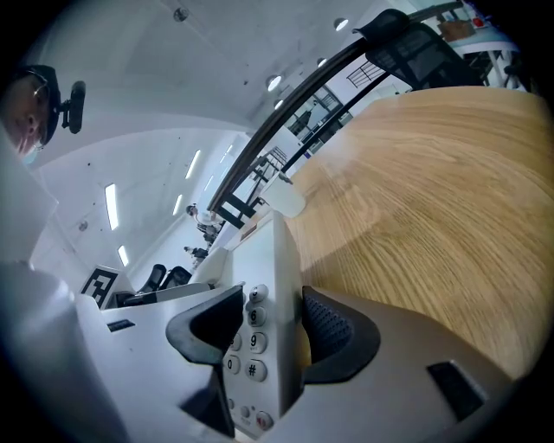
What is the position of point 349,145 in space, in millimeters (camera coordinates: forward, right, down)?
(293, 198, -205)

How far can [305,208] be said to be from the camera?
0.286 metres

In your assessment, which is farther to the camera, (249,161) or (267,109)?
(267,109)

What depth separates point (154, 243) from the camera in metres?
4.061

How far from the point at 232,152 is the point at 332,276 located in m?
5.496

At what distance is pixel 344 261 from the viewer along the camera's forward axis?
137 mm

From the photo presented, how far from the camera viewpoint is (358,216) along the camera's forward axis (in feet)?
0.509

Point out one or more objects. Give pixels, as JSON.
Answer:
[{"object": "telephone", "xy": [259, 285]}]

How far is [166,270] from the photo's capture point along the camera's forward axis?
36.25 inches

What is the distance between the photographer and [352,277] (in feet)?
0.383

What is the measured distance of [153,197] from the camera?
3564mm

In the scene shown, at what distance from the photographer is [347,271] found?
0.413ft

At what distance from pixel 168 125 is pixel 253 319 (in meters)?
2.066

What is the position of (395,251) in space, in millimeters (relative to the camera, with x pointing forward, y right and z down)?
(95, 111, 27)

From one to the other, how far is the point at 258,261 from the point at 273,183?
0.587ft

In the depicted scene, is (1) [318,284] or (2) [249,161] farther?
(2) [249,161]

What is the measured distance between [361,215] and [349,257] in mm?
59

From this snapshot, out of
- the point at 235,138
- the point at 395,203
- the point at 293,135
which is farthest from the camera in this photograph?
the point at 293,135
